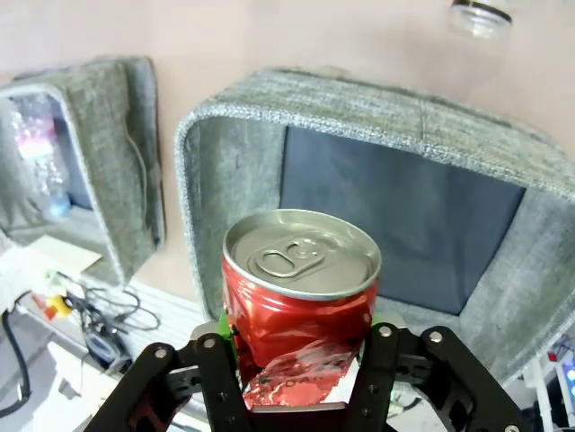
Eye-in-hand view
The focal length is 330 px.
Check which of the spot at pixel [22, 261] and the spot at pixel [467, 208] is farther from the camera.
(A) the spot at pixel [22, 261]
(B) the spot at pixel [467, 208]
(A) the spot at pixel [22, 261]

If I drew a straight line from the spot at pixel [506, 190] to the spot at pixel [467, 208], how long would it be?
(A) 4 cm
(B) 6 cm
(A) 4 cm

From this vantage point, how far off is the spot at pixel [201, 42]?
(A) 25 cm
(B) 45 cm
(A) 25 cm

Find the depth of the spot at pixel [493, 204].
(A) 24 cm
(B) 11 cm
(A) 24 cm

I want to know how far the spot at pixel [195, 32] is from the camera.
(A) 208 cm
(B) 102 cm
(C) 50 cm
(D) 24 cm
(D) 24 cm

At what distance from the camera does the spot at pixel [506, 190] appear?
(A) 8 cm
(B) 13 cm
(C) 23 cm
(C) 23 cm

